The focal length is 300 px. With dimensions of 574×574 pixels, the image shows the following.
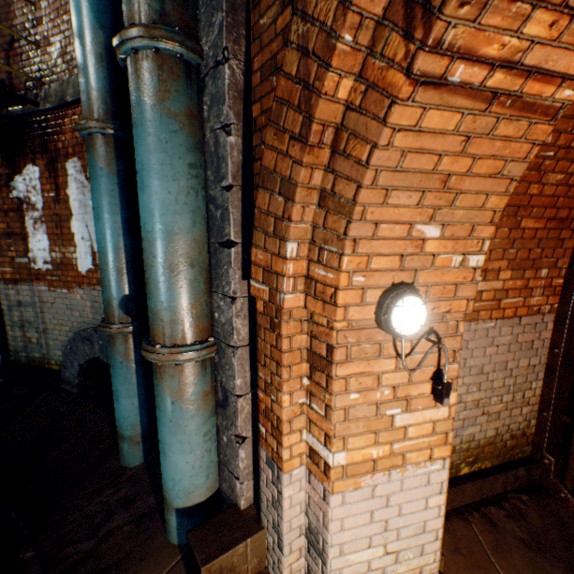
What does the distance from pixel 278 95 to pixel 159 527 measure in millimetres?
3655

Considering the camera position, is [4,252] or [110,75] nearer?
[110,75]

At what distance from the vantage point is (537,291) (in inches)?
113

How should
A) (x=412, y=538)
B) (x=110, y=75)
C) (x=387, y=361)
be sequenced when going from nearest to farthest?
(x=387, y=361), (x=412, y=538), (x=110, y=75)

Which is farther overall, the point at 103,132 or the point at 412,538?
the point at 103,132

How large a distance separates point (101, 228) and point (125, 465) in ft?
9.01

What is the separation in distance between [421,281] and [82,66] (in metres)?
3.57

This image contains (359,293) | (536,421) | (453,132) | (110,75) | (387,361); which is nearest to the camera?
(453,132)

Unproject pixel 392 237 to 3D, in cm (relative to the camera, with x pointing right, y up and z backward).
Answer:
(53, 25, -150)

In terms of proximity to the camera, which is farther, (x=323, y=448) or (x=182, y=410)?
(x=182, y=410)

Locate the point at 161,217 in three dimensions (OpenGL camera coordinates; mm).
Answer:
(-896, 495, -2168)

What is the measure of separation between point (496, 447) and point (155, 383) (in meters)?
3.48

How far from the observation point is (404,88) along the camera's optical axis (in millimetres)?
1098

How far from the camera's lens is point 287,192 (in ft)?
5.23

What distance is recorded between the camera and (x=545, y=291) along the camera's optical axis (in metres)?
2.90

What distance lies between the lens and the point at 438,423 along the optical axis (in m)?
1.89

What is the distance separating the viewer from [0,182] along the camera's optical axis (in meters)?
4.85

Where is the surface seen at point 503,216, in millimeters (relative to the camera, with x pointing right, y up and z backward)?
(1811, 587, -2482)

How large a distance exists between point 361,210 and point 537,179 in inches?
79.0

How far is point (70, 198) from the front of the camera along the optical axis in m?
4.46

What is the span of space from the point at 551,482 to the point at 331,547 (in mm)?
2857

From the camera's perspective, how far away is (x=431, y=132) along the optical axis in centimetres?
124

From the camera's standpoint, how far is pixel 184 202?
2.20 metres
